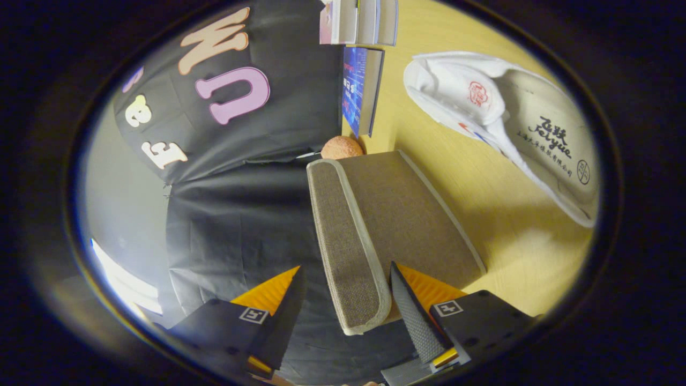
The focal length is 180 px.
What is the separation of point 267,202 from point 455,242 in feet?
2.754

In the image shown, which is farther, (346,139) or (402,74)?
(346,139)

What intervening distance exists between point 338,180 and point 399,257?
0.128 meters

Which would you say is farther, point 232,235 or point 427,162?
point 232,235

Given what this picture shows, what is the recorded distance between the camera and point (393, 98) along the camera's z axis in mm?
262

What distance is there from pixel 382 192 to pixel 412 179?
6.0 centimetres

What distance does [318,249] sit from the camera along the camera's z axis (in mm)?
726

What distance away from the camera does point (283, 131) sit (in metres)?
0.802

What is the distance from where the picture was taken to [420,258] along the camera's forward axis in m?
0.161

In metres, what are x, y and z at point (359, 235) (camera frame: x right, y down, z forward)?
(0.012, 0.040, 0.172)

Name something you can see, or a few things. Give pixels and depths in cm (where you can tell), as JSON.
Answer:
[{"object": "black cloth wall", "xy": [241, 203], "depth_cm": 80.3}, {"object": "orange ball", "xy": [341, 148], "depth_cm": 50.8}, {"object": "brown fabric storage box", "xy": [407, 214], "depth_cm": 20.0}, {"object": "blue book", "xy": [361, 88], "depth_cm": 30.1}, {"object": "white canvas shoe", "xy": [504, 122]}, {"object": "yellow wooden table", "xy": [514, 251]}]

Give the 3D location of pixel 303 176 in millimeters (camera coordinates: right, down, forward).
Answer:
(-236, -141, 906)

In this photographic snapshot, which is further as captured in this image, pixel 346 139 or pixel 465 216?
pixel 346 139

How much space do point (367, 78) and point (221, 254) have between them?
37.81 inches

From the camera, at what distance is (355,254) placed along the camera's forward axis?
0.158 metres

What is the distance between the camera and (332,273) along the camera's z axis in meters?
0.147

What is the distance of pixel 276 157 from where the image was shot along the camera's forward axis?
0.939 meters

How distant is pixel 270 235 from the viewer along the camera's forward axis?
2.428 feet
